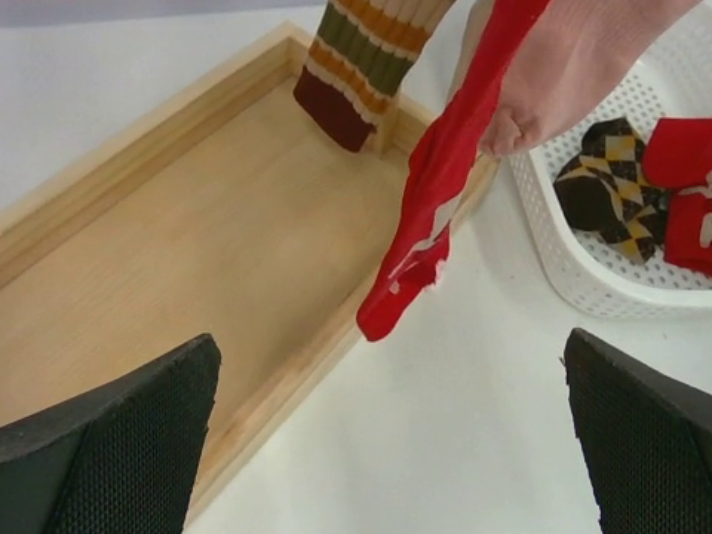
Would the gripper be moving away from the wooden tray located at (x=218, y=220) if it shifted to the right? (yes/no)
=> yes
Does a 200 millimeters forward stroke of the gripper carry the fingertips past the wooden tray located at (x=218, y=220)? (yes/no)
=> no
